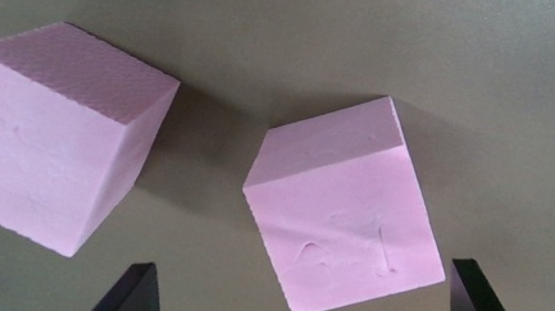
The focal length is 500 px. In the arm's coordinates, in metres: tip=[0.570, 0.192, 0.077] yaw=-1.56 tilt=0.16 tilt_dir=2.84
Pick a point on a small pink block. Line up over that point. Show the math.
Small pink block: pixel (342, 222)
Spot straight below the gripper: (310, 231)
Gap right in the picture ≈ 0.011 m
Gap up in the picture ≈ 0.004 m
Picture right, in the arm's axes = (cos(yaw), sin(yaw)) = (cos(-1.56), sin(-1.56)) = (0.011, -1.000)
Picture up, in the arm's axes = (-sin(yaw), cos(yaw)) = (1.000, 0.011)
Move = gap right × picture right + gap up × picture up = 0.011 × (0.011, -1.000) + 0.004 × (1.000, 0.011) = (0.004, -0.011) m
Target = tip + move = (0.570, 0.192) + (0.004, -0.011) = (0.574, 0.181) m
Length of the move = √(0.004² + (-0.011)²) = 0.012 m
Lined up to begin with (within 0.02 m)? 0.012 < 0.02, so yes
